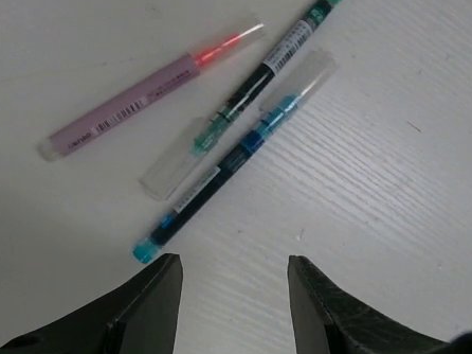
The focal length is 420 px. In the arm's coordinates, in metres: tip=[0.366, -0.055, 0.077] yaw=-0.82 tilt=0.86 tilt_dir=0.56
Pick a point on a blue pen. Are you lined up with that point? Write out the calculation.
Blue pen: pixel (318, 68)
Where the gripper would land if lowered straight down: (211, 242)
Gap right in the image ≈ 0.057 m
Gap up in the image ≈ 0.090 m
Image right, in the arm's axes = (cos(yaw), sin(yaw)) = (cos(-0.82), sin(-0.82)) = (0.682, -0.731)
Image up, in the arm's axes = (-sin(yaw), cos(yaw)) = (0.731, 0.682)
Move = gap right × image right + gap up × image up = 0.057 × (0.682, -0.731) + 0.090 × (0.731, 0.682) = (0.105, 0.020) m
Target = tip + move = (0.366, -0.055) + (0.105, 0.020) = (0.471, -0.035) m
Length of the move = √(0.105² + 0.020²) = 0.107 m
Lined up (within 0.02 m)? 0.107 ≥ 0.02, so no
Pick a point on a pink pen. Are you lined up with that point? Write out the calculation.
Pink pen: pixel (181, 71)
Where the gripper would land if lowered straight down: (211, 242)
Gap right in the image ≈ -0.014 m
Gap up in the image ≈ 0.084 m
Image right, in the arm's axes = (cos(yaw), sin(yaw)) = (cos(-0.82), sin(-0.82)) = (0.682, -0.731)
Image up, in the arm's axes = (-sin(yaw), cos(yaw)) = (0.731, 0.682)
Move = gap right × image right + gap up × image up = -0.014 × (0.682, -0.731) + 0.084 × (0.731, 0.682) = (0.052, 0.068) m
Target = tip + move = (0.366, -0.055) + (0.052, 0.068) = (0.418, 0.013) m
Length of the move = √(0.052² + 0.068²) = 0.086 m
Lined up (within 0.02 m)? 0.086 ≥ 0.02, so no
